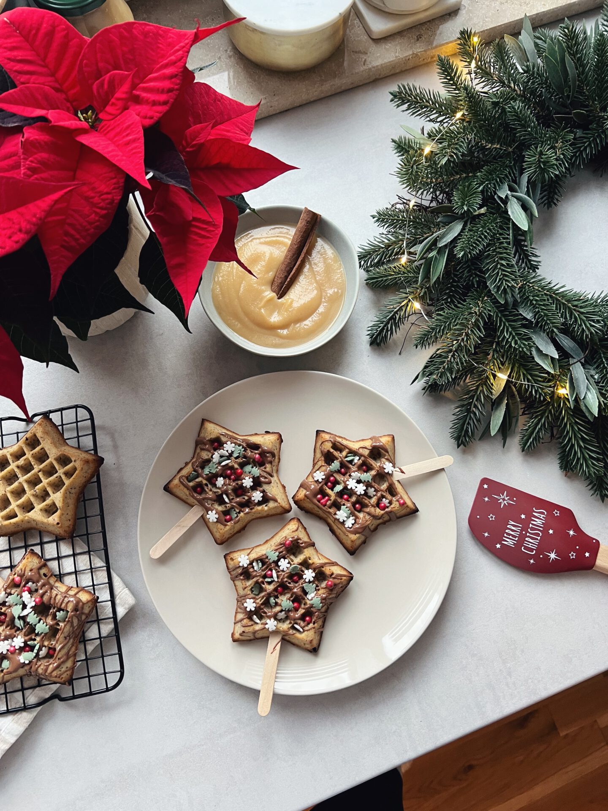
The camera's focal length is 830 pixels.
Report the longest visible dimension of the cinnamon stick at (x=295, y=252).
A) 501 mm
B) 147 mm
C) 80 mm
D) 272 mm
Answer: C
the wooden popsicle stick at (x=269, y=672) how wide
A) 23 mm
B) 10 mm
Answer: B
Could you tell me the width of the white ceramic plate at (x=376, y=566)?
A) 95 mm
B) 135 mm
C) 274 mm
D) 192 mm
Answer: C
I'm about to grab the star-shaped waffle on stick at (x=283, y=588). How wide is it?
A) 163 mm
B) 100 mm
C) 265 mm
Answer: B
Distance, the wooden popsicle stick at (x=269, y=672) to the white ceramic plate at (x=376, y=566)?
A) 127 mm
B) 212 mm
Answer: A
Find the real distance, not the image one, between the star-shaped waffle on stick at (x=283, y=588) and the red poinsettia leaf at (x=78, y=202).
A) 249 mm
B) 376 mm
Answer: B
